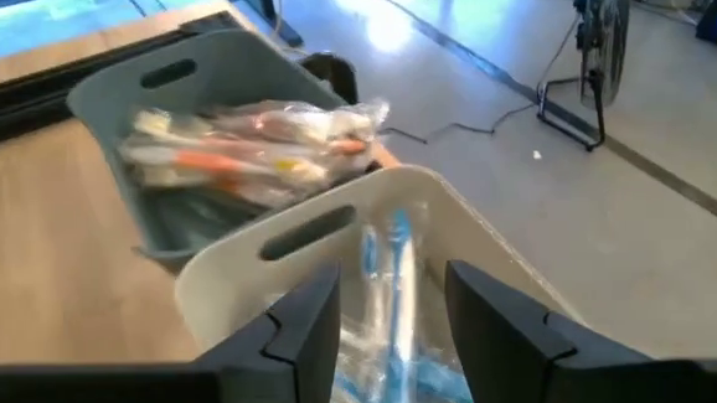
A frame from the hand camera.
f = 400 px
Relative to the camera, pixel <132, 325> sits at a depth of 0.25 m.
Along the camera's viewing axis, pixel <397, 61> is 2.05 m out.
From the camera, pixel <247, 4> is more distant than pixel <369, 86> by 0.59 m.
The estimated depth of pixel <360, 262> from the camera is 0.23 m.
